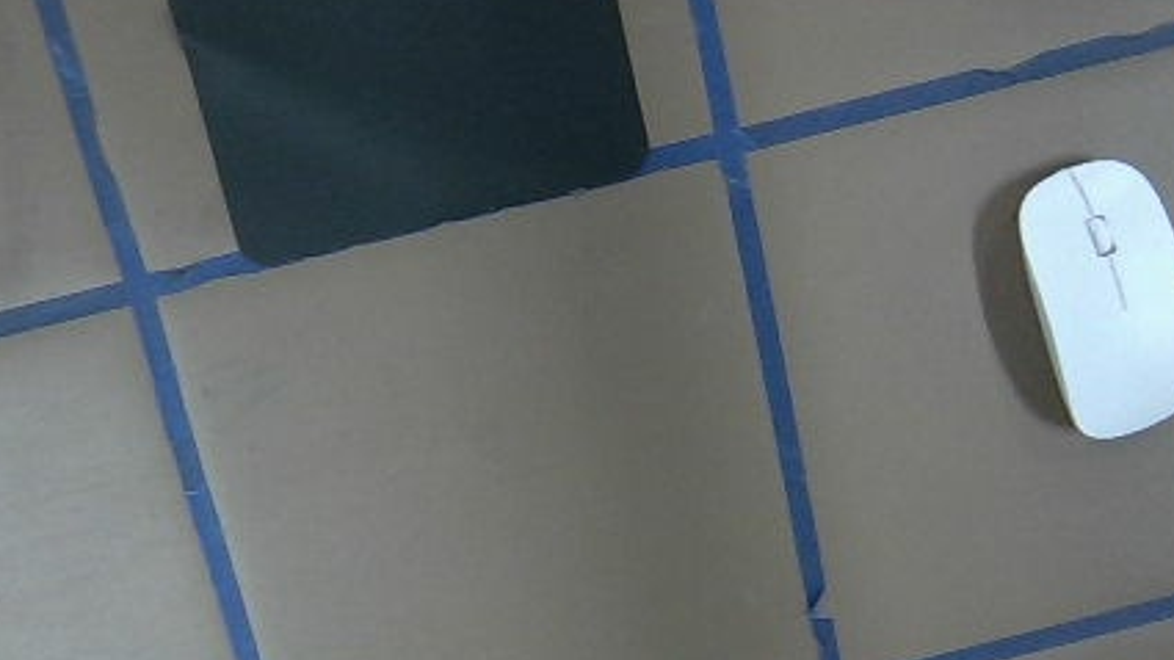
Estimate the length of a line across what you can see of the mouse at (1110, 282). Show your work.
Actual size ≈ 11.0 cm
Opposite edges: (1077, 167), (1152, 424)
Size in pixels = √((1152 - 1077)² + (424 - 167)²) = 268 px
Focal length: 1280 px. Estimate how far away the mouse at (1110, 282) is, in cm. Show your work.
Depth = focal length × actual size / size in pixels = 1280 × 11.0 / 268 = 52.5 cm
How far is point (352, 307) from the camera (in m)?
0.51
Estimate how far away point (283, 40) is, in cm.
48.5
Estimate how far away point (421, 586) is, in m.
0.53
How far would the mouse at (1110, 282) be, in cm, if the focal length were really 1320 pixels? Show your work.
Depth = focal length × actual size / size in pixels = 1320 × 11.0 / 268 = 54.2 cm
